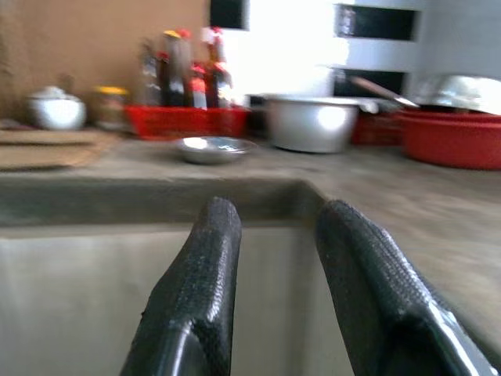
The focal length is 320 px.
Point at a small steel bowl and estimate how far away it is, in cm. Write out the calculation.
Pixel: (202, 150)
Edges: (178, 150), (250, 150)
Size in the image = 250 - 178 = 72 px
Real size ≈ 13.6 cm
Depth = focal length * real size / size in the image = 320 * 13.6 / 72 = 60.4 cm
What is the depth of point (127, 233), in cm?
52.2
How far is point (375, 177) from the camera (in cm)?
55.7
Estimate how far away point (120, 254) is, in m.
0.531
